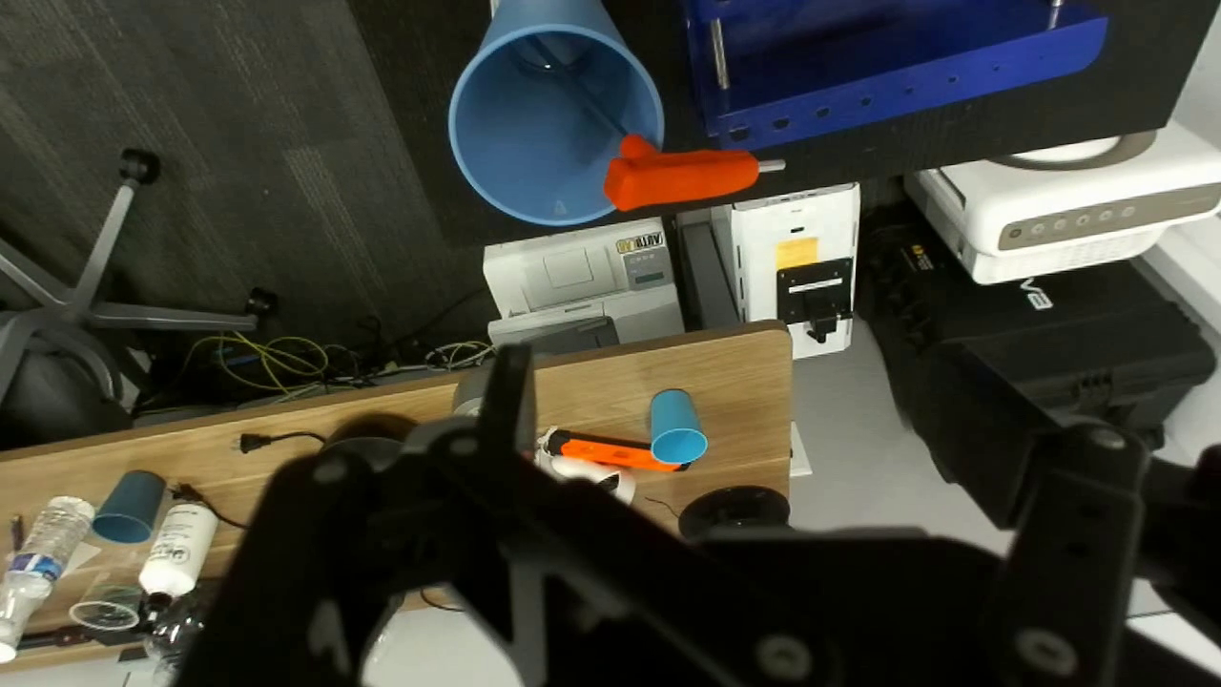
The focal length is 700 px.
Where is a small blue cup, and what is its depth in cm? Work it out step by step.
Location: (680, 442)
Endpoints: (679, 389), (679, 464)
Size in the image = 464 − 389 = 75 px
Actual size ≈ 9.8 cm
Depth = focal length × actual size ÷ size in the image = 700 × 9.8 ÷ 75 = 91.5 cm
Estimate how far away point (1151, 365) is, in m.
1.176
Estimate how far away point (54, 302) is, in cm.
157.7
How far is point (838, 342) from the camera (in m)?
1.368
